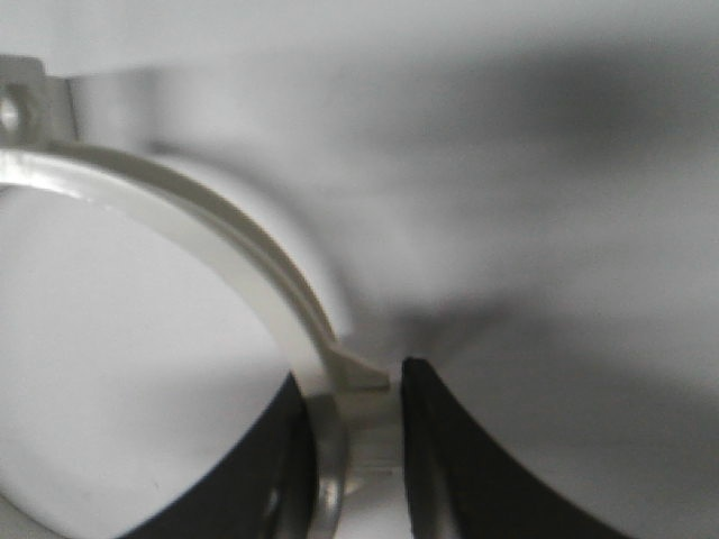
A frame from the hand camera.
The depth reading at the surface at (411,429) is 0.086 metres.
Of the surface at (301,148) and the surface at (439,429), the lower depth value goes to the surface at (439,429).
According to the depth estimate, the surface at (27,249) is 0.136 metres from the camera.
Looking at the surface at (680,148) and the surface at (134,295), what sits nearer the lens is the surface at (680,148).
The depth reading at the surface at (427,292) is 0.125 metres.
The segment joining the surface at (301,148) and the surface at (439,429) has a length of 0.067 metres.
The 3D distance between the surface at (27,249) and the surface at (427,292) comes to 0.098 metres.
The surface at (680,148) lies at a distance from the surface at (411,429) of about 0.079 metres.
